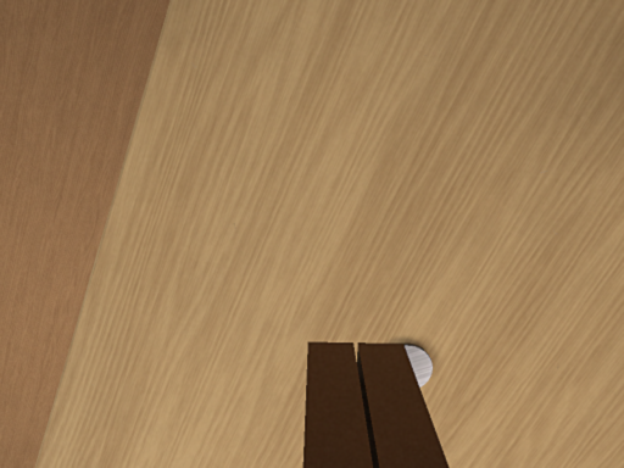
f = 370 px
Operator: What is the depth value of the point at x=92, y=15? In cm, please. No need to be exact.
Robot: 87 cm
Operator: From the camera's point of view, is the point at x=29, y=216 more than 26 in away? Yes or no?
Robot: Yes
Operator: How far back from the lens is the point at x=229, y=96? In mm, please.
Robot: 137 mm
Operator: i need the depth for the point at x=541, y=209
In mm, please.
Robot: 143 mm
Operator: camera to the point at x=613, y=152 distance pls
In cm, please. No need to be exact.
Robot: 14 cm
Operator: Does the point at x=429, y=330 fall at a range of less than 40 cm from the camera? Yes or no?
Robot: Yes
